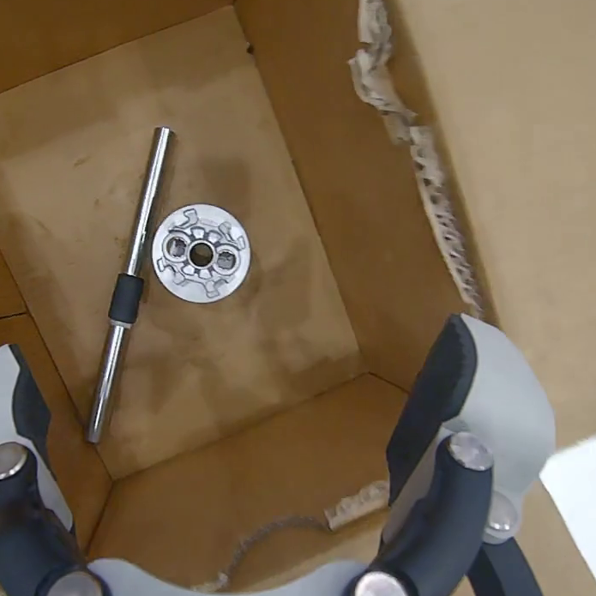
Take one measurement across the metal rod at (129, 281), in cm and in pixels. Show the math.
True size: about 23.0 cm
Edges: (96, 442), (161, 127)
Size in the image = sqrt((161 - 96)^2 + (442 - 127)^2) = 322 px
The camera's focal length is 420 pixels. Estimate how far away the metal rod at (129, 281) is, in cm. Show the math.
Distance = focal length * true size / size in the image = 420 * 23.0 / 322 = 30.0 cm
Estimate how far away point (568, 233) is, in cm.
17.1
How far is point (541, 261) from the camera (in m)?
0.172
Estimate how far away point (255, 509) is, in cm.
22.0
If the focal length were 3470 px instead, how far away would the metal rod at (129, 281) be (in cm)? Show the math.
Distance = focal length * true size / size in the image = 3470 * 23.0 / 322 = 247.9 cm
